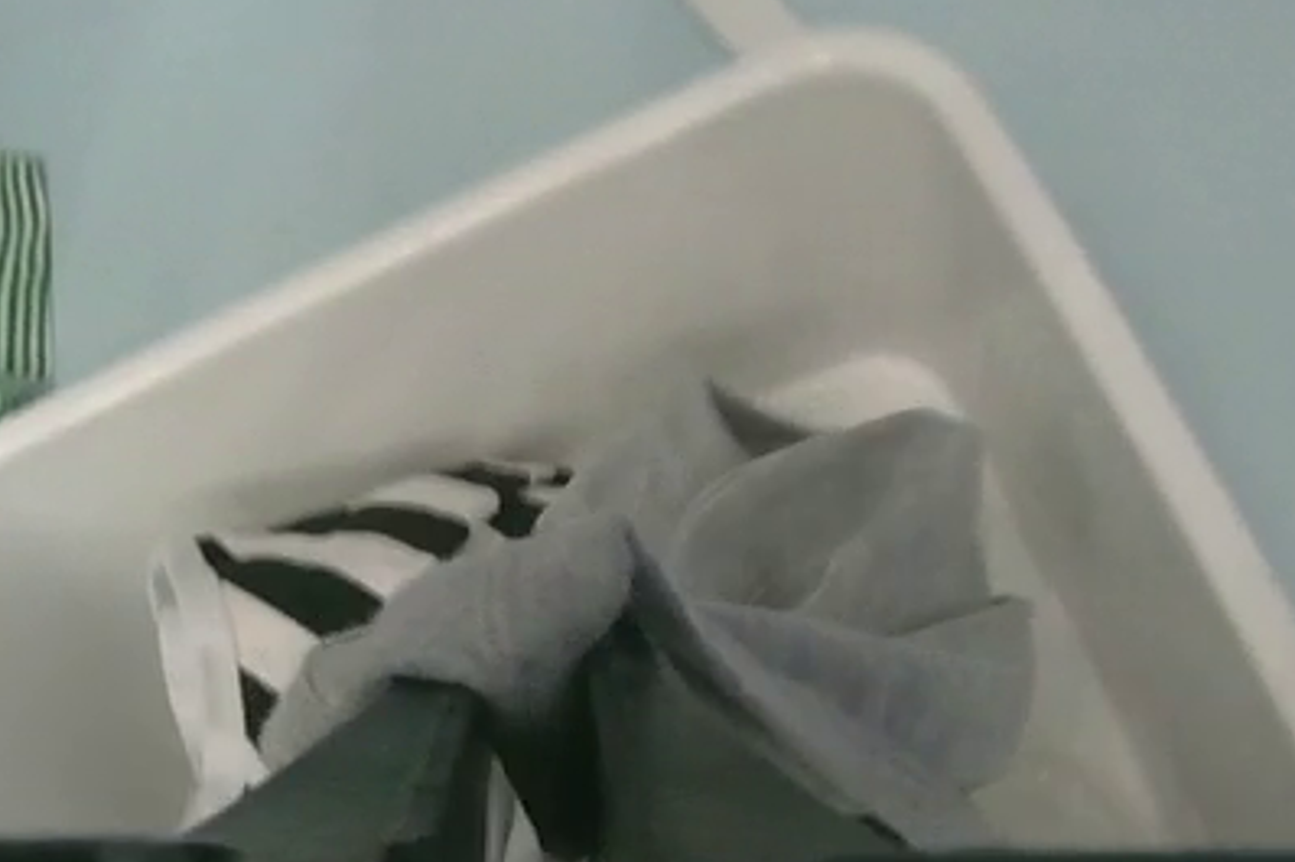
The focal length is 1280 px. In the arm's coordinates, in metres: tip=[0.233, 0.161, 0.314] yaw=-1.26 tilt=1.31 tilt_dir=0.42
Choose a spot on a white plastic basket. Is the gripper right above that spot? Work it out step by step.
White plastic basket: at (824, 232)
Spot straight below the gripper: (896, 860)
Offset right in the image ≈ 0.010 m, after correcting for the viewing angle (in raw pixels, the point is left of the landing spot)
Offset up in the image ≈ 0.173 m
Image right, in the arm's axes = (cos(yaw), sin(yaw)) = (cos(-1.26), sin(-1.26)) = (0.306, -0.952)
Image up, in the arm's axes = (-sin(yaw), cos(yaw)) = (0.952, 0.306)
Move = offset right × image right + offset up × image up = 0.010 × (0.306, -0.952) + 0.173 × (0.952, 0.306) = (0.168, 0.043) m
New position = tip + move = (0.233, 0.161) + (0.168, 0.043) = (0.401, 0.204) m
Length of the move = √(0.168² + 0.043²) = 0.173 m
Lined up (within 0.02 m)? 0.173 ≥ 0.02, so no
